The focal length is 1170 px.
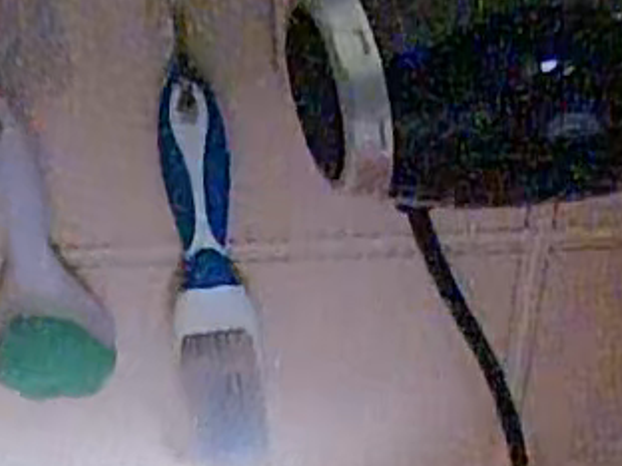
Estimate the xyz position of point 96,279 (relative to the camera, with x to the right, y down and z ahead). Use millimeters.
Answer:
(-90, 20, 486)

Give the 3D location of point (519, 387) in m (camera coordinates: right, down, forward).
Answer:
(0.100, 0.074, 0.559)

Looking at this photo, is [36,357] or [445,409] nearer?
[36,357]

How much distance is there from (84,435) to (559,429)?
0.762ft

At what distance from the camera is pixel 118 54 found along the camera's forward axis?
0.416 meters

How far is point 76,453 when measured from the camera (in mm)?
561

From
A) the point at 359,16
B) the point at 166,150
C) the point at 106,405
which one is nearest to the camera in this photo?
the point at 359,16

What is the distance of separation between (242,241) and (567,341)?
6.59 inches

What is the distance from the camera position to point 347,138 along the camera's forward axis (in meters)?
0.303

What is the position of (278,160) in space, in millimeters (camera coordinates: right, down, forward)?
(-13, -28, 451)

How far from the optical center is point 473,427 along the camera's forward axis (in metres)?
0.549

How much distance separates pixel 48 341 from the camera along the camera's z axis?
1.568 feet

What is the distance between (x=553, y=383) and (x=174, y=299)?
0.620ft

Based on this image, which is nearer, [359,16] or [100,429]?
[359,16]

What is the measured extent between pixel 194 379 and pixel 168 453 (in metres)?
0.054

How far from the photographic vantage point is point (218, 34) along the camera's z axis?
0.417 metres

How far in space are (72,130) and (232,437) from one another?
0.628 feet

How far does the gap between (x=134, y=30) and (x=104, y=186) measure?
0.064 m

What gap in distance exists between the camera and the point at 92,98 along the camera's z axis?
1.389 feet

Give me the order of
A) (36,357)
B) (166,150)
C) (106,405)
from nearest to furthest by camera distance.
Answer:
(166,150) < (36,357) < (106,405)

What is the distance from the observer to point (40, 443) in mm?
556

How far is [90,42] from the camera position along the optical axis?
1.350 ft

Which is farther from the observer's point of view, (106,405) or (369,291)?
(106,405)
